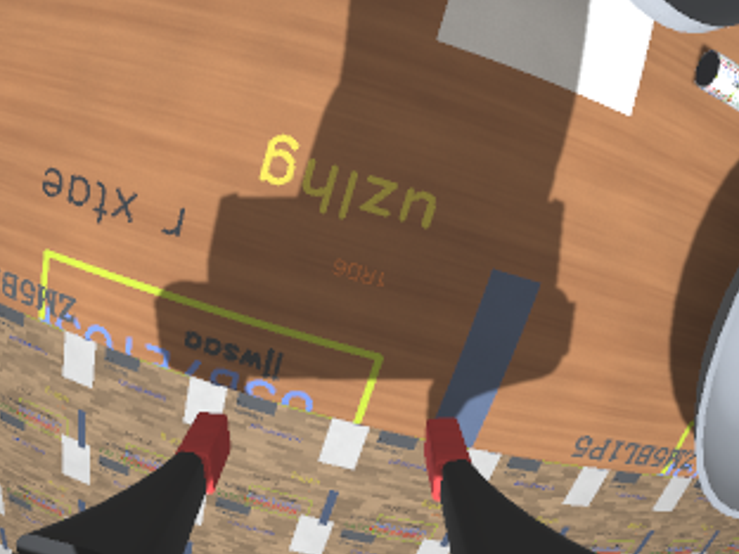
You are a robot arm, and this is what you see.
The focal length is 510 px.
the surface at (413, 24) distance from the surface at (363, 481) ... 0.943 metres.
deeper object, the surface at (93, 361) vs the surface at (413, 24) ... The surface at (93, 361).
deeper object, the surface at (363, 481) vs the surface at (254, 164) ... The surface at (363, 481).
deeper of the surface at (283, 278) and the surface at (254, 24) ... The surface at (283, 278).
measured distance the surface at (254, 164) to the surface at (283, 278) ... 0.035 metres.
